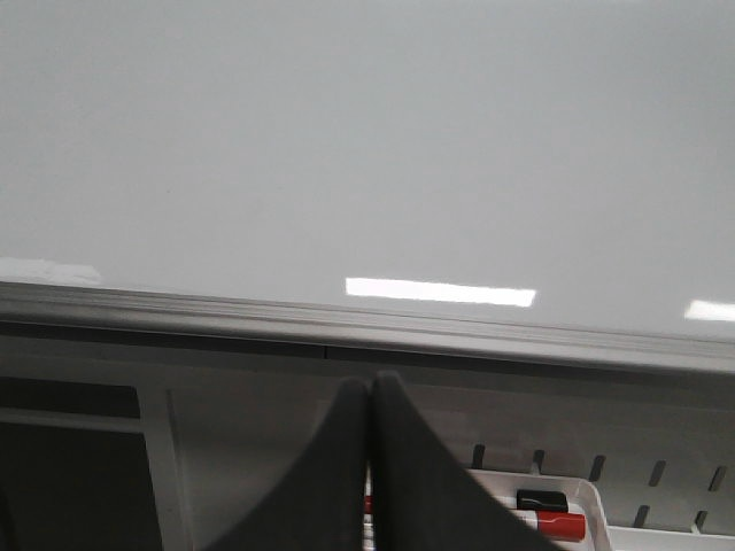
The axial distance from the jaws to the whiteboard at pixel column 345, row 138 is 0.221 metres.
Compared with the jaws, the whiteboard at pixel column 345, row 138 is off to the left.
